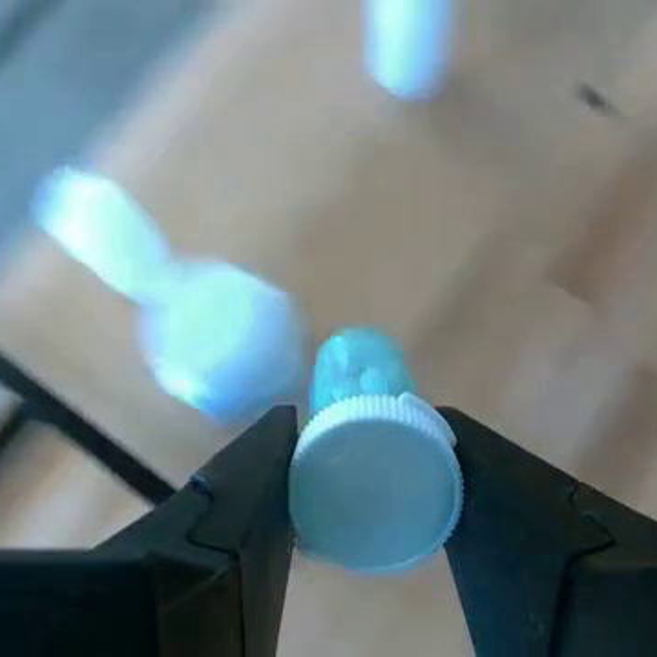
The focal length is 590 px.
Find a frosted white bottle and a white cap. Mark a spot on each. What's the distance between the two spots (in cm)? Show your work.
Frosted white bottle: at (398, 52), depth ≈ 27.9 cm
White cap: at (375, 480), depth ≈ 8.7 cm
Offset across the image ≈ 15.8 cm
Depth offset = 27.9 - 8.7 = 19.2 cm
Straight-line distance = sqrt(offset across the image^2 + depth offset^2) = sqrt(15.8^2 + 19.2^2) = 24.9 cm
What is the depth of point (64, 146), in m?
1.498
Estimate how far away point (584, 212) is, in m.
0.432
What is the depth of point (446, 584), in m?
0.372
